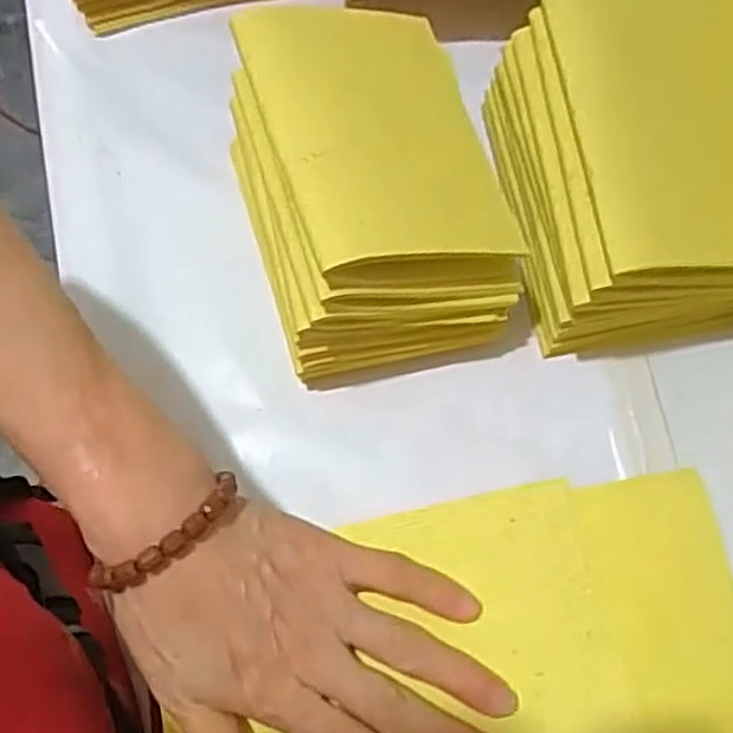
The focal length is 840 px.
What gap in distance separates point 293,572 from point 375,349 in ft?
0.60

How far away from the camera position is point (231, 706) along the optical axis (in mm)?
285

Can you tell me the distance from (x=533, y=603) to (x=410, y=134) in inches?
9.12

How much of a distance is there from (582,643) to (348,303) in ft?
0.60

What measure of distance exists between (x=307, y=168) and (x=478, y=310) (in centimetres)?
11.6

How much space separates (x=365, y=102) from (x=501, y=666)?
270mm

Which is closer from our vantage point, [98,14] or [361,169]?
[361,169]

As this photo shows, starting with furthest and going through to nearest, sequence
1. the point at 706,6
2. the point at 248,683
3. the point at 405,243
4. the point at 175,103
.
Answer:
the point at 175,103 → the point at 706,6 → the point at 405,243 → the point at 248,683

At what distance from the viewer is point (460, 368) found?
0.50 m

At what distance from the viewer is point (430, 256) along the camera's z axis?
39.8cm

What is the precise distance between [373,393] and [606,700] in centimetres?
22.7

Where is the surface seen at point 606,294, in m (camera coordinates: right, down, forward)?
(0.116, -0.033, 0.429)

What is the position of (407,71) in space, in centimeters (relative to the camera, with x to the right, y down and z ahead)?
(1.9, -14.6, 44.7)

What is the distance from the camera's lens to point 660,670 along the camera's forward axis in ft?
1.03

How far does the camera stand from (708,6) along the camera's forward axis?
0.48 metres

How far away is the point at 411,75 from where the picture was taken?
1.467 ft

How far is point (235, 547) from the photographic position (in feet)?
0.96

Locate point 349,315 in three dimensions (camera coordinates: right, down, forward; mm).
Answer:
(-9, -23, 414)

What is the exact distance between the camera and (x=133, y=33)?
0.56 meters

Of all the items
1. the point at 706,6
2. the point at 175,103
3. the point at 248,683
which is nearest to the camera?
the point at 248,683

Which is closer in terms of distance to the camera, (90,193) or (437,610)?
(437,610)

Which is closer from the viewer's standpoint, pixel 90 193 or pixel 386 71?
pixel 386 71

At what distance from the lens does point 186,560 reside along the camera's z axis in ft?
0.93
